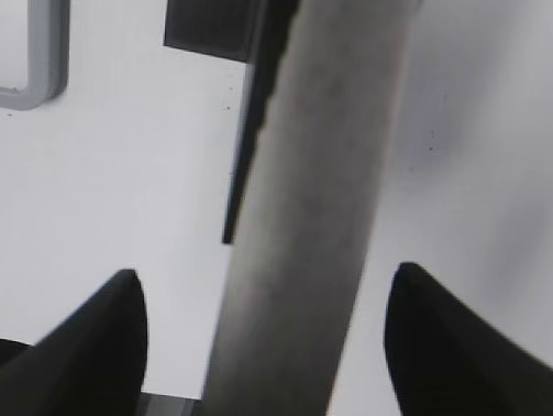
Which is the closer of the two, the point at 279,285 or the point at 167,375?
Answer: The point at 279,285
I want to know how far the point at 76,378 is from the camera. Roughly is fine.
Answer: Approximately 3 in
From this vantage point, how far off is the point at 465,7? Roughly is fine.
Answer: Approximately 7 in
